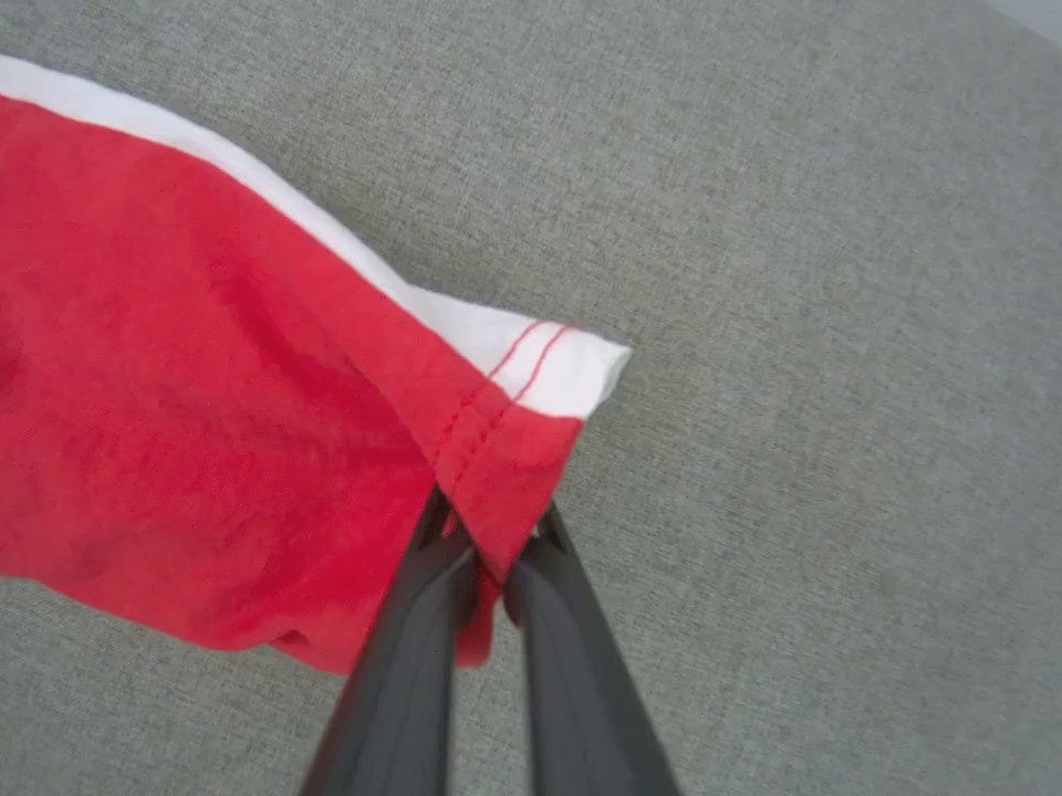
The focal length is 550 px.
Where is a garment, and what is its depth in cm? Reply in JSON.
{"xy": [117, 375], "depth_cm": 15.4}
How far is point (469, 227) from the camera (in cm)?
17.1
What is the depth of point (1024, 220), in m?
0.202
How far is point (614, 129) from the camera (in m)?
0.182
